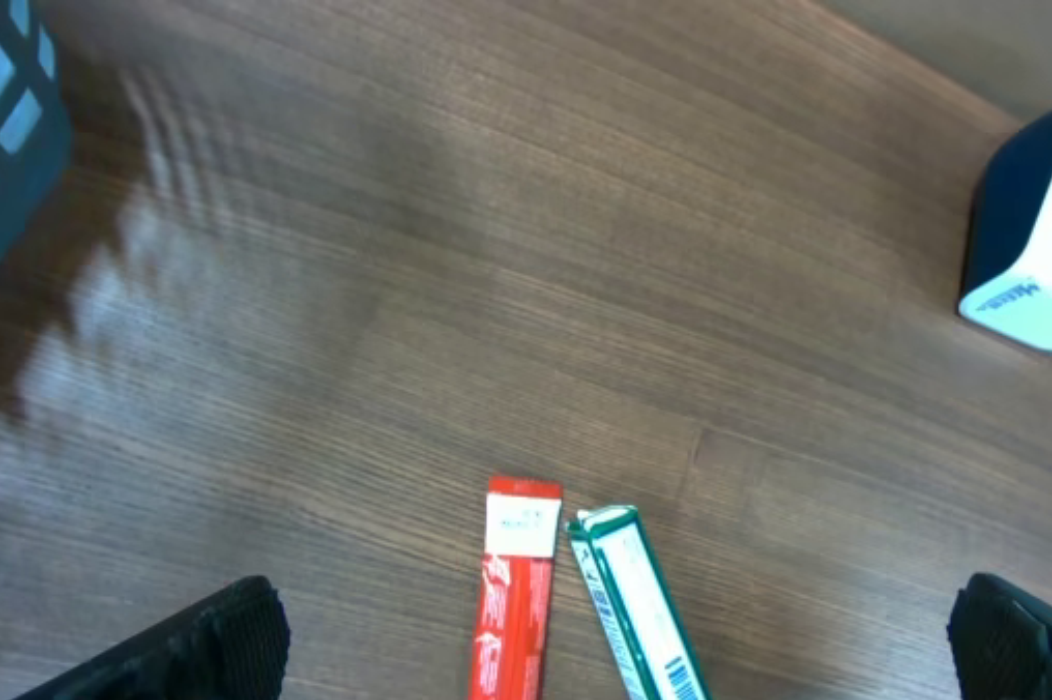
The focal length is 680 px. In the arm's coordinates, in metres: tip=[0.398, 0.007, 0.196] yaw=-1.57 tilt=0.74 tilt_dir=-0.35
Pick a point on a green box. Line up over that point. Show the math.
Green box: at (609, 541)
Going straight down, the gripper lands at: (474, 556)
Error right in the image ≈ 0.051 m
Error up in the image ≈ 0.008 m
Image right, in the arm's axes = (cos(yaw), sin(yaw)) = (cos(-1.57), sin(-1.57)) = (0.001, -1.000)
Image up, in the arm's axes = (-sin(yaw), cos(yaw)) = (1.000, 0.001)
Move = error right * image right + error up * image up = 0.051 * (0.001, -1.000) + 0.008 * (1.000, 0.001) = (0.008, -0.051) m
Target = tip + move = (0.398, 0.007) + (0.008, -0.051) = (0.406, -0.044) m
Distance to move = sqrt(0.008^2 + (-0.051)^2) = 0.052 m
Already lined up (within 0.02 m)? 0.052 >= 0.02, so no
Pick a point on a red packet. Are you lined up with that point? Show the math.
Red packet: at (518, 535)
Going straight down, the gripper lands at: (474, 556)
Error right in the image ≈ 0.017 m
Error up in the image ≈ 0.010 m
Image right, in the arm's axes = (cos(yaw), sin(yaw)) = (cos(-1.57), sin(-1.57)) = (0.001, -1.000)
Image up, in the arm's axes = (-sin(yaw), cos(yaw)) = (1.000, 0.001)
Move = error right * image right + error up * image up = 0.017 * (0.001, -1.000) + 0.010 * (1.000, 0.001) = (0.010, -0.017) m
Target = tip + move = (0.398, 0.007) + (0.010, -0.017) = (0.408, -0.010) m
Distance to move = sqrt(0.010^2 + (-0.017)^2) = 0.01972 m
Lined up (within 0.02 m)? 0.01972 < 0.02, so yes
